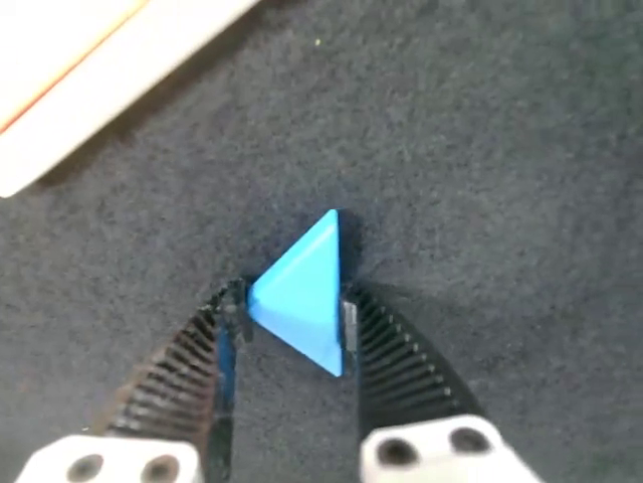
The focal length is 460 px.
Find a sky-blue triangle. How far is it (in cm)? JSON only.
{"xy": [306, 297], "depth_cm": 11.3}
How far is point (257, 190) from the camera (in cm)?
11.1
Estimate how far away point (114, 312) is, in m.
0.133
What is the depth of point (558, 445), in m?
0.144
